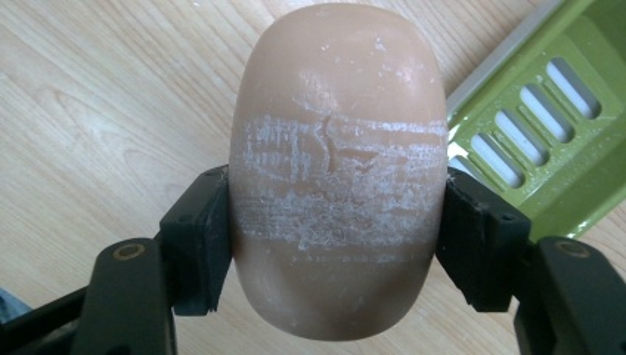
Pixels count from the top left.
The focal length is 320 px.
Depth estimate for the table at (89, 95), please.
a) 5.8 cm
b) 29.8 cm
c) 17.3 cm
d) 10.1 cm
c
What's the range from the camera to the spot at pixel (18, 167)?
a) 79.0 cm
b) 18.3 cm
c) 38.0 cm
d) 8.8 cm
b
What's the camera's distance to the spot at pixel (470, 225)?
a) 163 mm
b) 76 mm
b
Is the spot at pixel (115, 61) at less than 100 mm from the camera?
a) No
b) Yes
a
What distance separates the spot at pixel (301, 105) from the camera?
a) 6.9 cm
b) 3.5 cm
a
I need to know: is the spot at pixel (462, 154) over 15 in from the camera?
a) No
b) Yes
a
